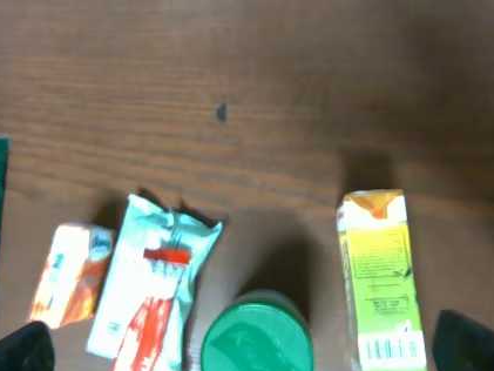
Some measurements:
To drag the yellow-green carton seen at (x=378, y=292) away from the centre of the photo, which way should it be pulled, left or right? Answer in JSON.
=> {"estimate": "right"}
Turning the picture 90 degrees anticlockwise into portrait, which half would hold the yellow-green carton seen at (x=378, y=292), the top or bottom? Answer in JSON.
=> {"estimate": "top"}
